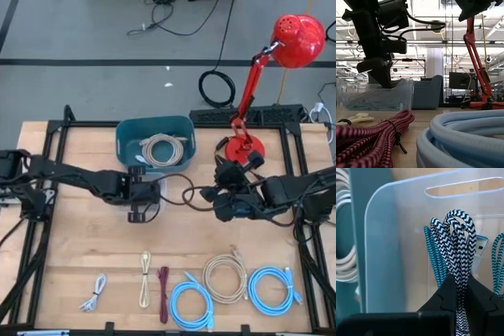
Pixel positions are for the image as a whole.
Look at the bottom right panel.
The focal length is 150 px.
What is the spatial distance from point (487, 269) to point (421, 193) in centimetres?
11.7

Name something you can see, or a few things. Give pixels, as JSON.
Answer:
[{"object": "black-and-white braided USB cable", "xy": [454, 238]}]

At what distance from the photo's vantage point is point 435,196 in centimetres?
17.6

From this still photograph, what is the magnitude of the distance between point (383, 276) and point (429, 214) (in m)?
0.086

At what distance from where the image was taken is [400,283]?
0.189 meters

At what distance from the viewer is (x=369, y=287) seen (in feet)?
0.425

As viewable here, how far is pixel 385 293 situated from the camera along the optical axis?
15.4 centimetres

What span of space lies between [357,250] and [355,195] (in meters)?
0.047

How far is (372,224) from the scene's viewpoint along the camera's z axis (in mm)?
128

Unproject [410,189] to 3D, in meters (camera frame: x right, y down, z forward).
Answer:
(-0.011, -0.077, 0.191)

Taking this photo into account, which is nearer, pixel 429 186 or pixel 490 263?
pixel 490 263

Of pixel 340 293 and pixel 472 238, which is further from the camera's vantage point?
pixel 340 293

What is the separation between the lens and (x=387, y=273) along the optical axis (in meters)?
0.157

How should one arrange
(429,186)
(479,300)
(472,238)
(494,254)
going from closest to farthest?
(479,300) → (472,238) → (494,254) → (429,186)

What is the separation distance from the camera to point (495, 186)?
0.141 m

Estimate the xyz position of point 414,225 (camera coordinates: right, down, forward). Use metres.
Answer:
(-0.006, -0.033, 0.191)

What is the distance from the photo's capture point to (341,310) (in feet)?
0.851
